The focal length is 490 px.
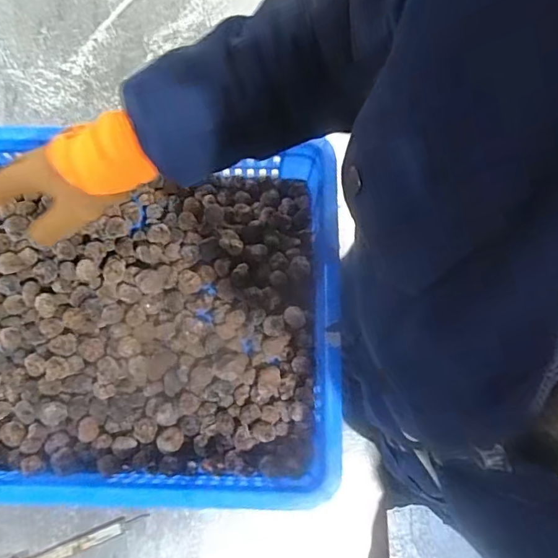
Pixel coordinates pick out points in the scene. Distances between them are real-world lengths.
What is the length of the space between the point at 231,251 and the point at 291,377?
167 millimetres

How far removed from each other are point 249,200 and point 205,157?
20.4 centimetres

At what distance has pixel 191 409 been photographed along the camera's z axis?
55.0 cm

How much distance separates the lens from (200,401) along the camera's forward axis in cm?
56.0

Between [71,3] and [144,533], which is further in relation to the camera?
[71,3]

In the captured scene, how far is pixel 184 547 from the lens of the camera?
0.555 m

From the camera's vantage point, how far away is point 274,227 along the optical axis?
24.22 inches

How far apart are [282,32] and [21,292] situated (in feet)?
1.380

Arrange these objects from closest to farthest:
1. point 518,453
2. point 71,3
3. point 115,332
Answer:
point 518,453 → point 115,332 → point 71,3

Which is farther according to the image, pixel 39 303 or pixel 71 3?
pixel 71 3

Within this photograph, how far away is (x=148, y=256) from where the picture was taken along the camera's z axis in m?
0.591

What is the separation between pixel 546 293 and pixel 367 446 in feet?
1.549

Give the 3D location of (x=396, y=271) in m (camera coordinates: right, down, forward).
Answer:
(0.050, -0.003, 0.222)

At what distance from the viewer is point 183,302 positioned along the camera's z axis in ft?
1.944

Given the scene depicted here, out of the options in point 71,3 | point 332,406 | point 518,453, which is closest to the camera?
point 518,453

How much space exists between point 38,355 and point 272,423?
0.284m

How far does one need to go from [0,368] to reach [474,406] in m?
0.547

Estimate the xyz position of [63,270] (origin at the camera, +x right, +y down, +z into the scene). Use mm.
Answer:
(-268, -10, 582)

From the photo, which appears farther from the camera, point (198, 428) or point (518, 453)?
point (198, 428)

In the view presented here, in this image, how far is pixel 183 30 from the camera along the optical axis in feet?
2.340

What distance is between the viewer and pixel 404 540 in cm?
128.9

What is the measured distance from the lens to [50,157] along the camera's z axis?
0.450 metres

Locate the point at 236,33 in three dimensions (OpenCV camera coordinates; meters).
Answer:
(-0.036, -0.196, 0.400)
